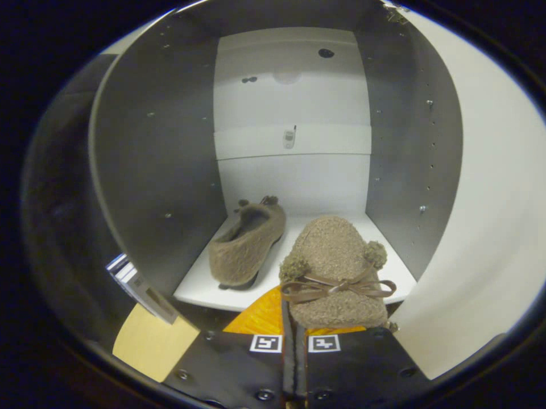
the white back panel @ (292, 113) z-depth (cm)	34.0
the brown fuzzy slipper @ (247, 247) observed depth (cm)	20.2
shallower of the spot at (187, 162) and the spot at (160, 245)	spot at (160, 245)
the spot at (289, 72) z-depth (cm)	29.6
estimated 3D distance, the white back panel @ (292, 113) to the brown fuzzy slipper @ (247, 247) (cm)	30.9
farther of the spot at (179, 183) and the spot at (182, 298)	spot at (179, 183)
depth of the spot at (417, 136) (cm)	17.5
